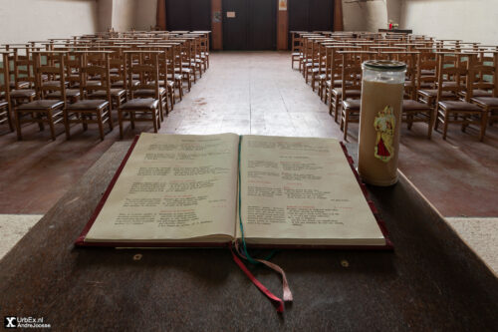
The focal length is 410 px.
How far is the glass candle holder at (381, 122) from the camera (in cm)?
102.1
